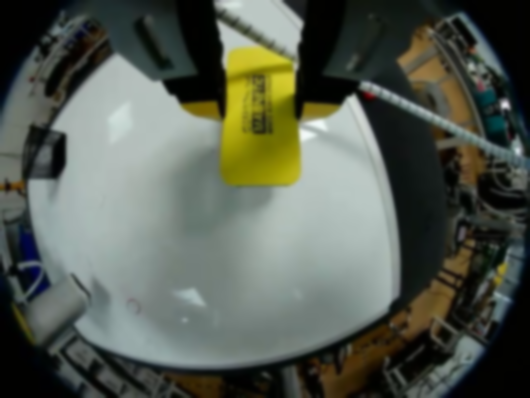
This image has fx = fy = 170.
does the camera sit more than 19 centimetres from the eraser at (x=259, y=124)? nope
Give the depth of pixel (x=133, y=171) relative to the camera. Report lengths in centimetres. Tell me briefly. Close to 16.1 centimetres.
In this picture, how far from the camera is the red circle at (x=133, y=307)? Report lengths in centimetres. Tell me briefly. Looks like 16.9 centimetres.
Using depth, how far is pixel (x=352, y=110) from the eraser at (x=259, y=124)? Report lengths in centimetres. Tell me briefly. 13.5 centimetres or so.
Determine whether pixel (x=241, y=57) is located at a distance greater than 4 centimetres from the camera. yep
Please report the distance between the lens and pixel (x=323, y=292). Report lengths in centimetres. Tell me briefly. Around 17.4 centimetres.
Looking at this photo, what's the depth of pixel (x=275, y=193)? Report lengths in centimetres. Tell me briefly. About 16.7 centimetres.
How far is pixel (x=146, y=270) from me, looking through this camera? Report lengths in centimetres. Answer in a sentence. The depth is 16.7 centimetres.
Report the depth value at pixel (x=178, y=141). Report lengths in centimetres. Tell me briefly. 16.2 centimetres from the camera.
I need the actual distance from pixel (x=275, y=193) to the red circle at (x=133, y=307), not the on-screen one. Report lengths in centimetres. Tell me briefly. approx 26.9 centimetres
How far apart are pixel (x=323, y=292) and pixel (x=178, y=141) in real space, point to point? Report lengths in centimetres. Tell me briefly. Estimated: 23.4 centimetres.
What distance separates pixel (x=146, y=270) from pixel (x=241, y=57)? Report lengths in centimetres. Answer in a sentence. I'd say 24.1 centimetres.
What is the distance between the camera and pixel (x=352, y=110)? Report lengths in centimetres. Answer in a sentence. Its depth is about 16.4 centimetres.
